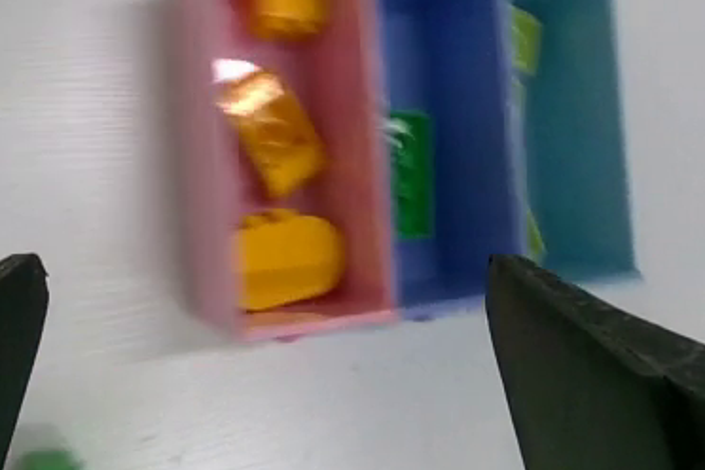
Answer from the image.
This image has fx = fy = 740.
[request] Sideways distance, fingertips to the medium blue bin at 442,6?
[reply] 83 millimeters right
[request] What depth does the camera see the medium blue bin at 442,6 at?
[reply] 369 millimeters
